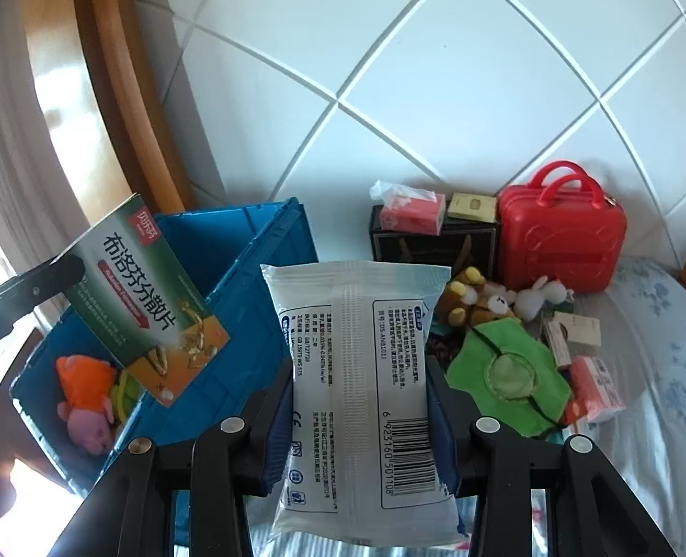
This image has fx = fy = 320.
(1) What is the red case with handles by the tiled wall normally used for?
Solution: It is normally used for carrying and storing belongings.
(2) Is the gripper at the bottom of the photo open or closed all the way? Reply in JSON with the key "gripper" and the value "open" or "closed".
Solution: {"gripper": "open"}
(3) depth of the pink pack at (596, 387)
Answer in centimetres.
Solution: 38.0
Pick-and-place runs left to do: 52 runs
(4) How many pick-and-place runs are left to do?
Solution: There are 52 runs left to do.
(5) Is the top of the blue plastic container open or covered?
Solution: Open at the top
